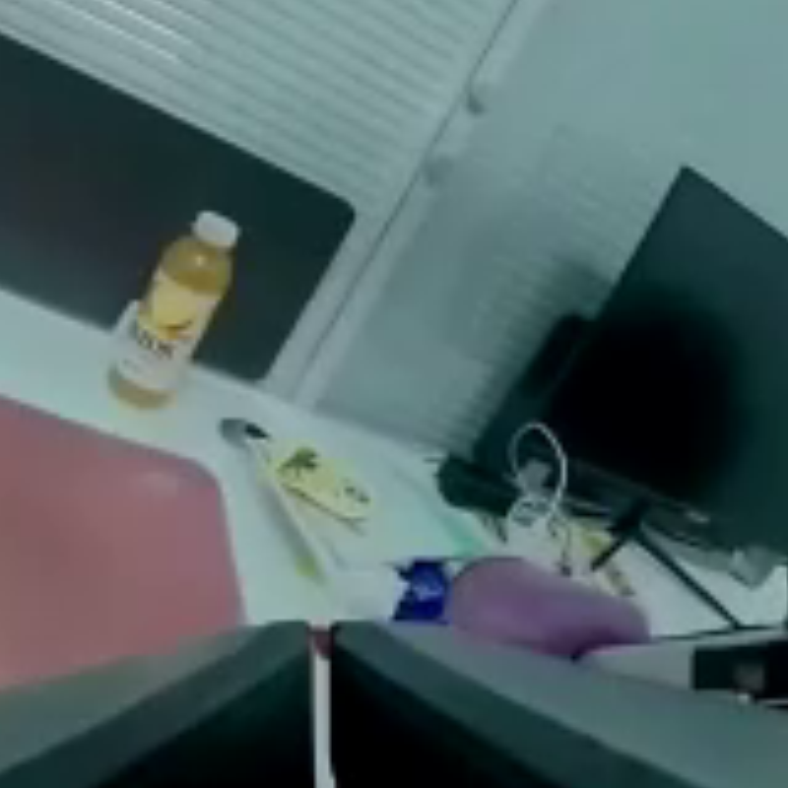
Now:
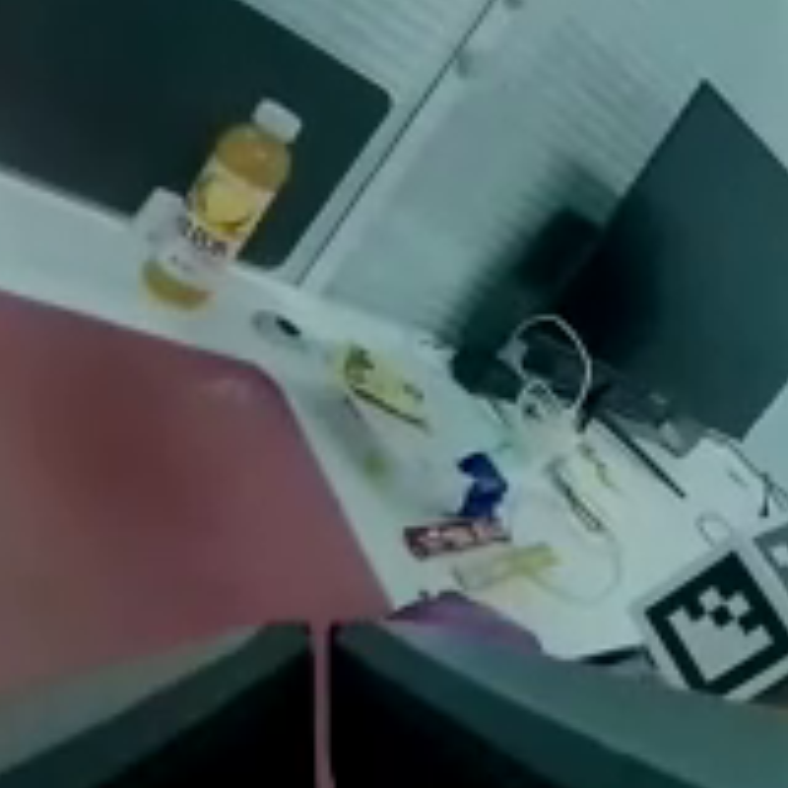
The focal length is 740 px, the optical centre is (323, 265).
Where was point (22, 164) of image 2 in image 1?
[10, 278]
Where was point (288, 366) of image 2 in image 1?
[237, 466]
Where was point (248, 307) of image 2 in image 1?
[217, 412]
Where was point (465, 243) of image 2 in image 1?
[464, 354]
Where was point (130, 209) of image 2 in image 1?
[108, 320]
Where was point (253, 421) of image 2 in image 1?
[175, 510]
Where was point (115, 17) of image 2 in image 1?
[81, 144]
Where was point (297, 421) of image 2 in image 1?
[230, 516]
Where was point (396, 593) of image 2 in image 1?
hidden
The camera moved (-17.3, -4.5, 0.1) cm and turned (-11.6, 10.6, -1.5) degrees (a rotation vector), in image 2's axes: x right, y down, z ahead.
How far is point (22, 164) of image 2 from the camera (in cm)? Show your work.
Match in image 1: (10, 278)
Lens distortion: too large to triangulate
Estimated depth: about 64.4 cm
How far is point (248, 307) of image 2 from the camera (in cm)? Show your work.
Match in image 1: (217, 412)
Lens distortion: small
Corrected for the turn = (217, 412) rotated by (11.6, -10.6, 1.5) degrees = (73, 258)
Disparity in x = 73 - 248 = -175 px
Pixels from centre = 73 - 323 = -250 px
Depth = (focal length * move right - pixels from centre * move ahead) / disparity = (740 * (-17.3) - (-250) * 0.1) / (-175) = (-12802 - (-25)) / (-175) = -12777 / (-175) = 73.0 cm
